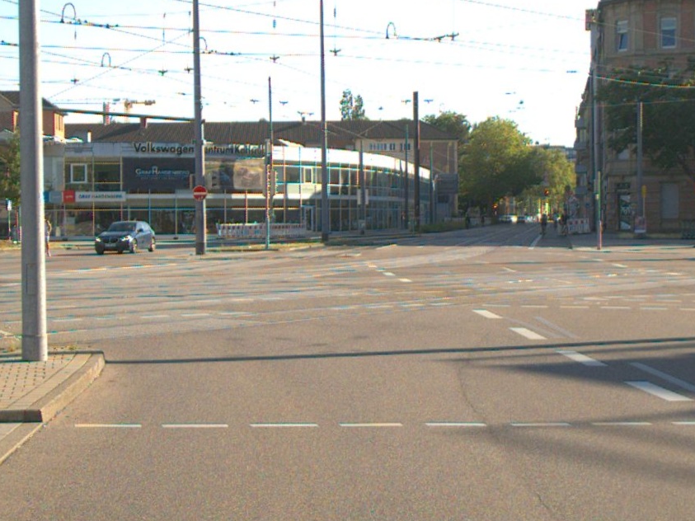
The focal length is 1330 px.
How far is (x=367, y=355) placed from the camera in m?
15.8

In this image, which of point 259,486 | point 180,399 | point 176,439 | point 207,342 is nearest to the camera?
point 259,486

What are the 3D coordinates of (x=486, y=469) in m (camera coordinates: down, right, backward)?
(1.27, 0.89, -8.60)

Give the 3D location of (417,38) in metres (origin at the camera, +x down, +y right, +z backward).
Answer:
(-4.88, 1.61, -30.73)

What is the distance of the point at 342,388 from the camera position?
12.8 m

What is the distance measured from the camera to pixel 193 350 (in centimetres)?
1586

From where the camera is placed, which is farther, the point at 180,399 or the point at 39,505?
the point at 180,399

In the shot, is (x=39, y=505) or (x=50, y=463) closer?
(x=39, y=505)

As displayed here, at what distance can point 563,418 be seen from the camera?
11.1m

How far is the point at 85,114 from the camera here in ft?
181

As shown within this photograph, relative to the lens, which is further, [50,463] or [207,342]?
[207,342]

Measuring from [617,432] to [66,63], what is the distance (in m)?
25.4

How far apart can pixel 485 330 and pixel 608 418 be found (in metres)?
7.77

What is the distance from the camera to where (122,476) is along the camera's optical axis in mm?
8119

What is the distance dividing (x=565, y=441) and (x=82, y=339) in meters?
8.83

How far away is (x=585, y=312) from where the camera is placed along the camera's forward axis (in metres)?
22.4

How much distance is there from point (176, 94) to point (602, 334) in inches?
1342

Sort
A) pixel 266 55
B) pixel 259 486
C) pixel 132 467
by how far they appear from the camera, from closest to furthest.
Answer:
pixel 259 486 → pixel 132 467 → pixel 266 55

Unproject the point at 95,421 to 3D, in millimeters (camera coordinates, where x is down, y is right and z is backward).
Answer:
(1204, -1980, -10381)

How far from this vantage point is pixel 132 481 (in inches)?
313

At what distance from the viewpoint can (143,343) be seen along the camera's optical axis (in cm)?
1666

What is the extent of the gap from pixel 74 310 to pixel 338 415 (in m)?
12.4

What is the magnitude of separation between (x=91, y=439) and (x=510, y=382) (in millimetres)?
5396
